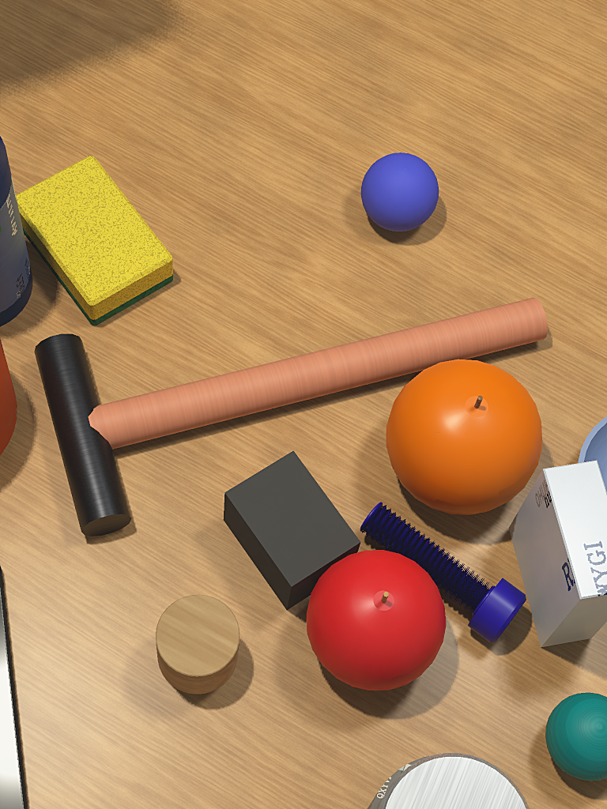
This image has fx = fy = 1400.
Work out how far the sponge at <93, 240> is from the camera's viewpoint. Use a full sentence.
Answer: The estimated depth of the sponge at <93, 240> from the camera is 79.5 cm.
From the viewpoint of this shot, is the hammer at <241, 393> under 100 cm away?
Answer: yes
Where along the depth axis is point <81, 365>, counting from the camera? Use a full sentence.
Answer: In this image, the depth of point <81, 365> is roughly 76.4 cm.
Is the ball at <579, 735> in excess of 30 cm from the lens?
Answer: yes
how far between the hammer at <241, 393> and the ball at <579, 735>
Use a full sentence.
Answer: Going straight from the hammer at <241, 393> to the ball at <579, 735> covers 25.0 cm.
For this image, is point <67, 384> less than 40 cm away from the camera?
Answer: no
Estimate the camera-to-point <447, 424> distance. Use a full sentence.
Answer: In this image, the depth of point <447, 424> is roughly 70.8 cm.
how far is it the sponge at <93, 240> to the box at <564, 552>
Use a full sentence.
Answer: As the crow flies, the sponge at <93, 240> to the box at <564, 552> is 31.8 cm.
